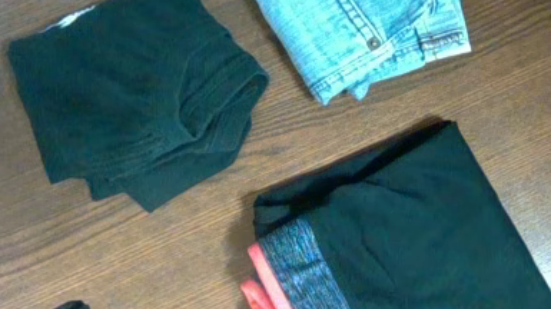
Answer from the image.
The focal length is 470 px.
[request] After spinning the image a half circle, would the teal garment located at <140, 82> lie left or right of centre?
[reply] right
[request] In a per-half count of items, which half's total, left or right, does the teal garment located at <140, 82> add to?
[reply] left
